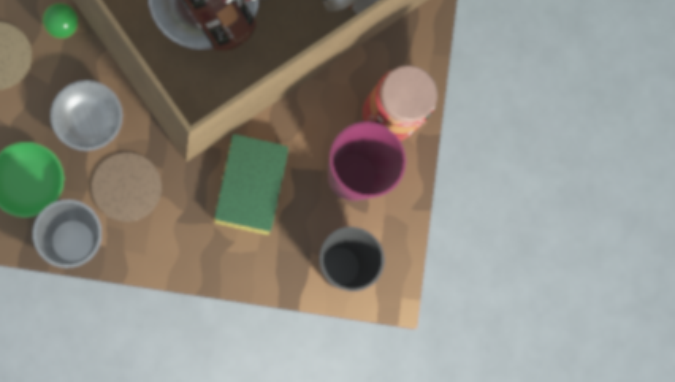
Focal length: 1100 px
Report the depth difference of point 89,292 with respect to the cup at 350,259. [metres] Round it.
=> 0.7 meters
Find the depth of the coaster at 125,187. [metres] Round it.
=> 1.3 meters
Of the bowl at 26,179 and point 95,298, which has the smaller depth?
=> The bowl at 26,179
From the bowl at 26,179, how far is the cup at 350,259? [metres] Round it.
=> 0.4 meters
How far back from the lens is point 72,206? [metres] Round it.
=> 1.3 meters
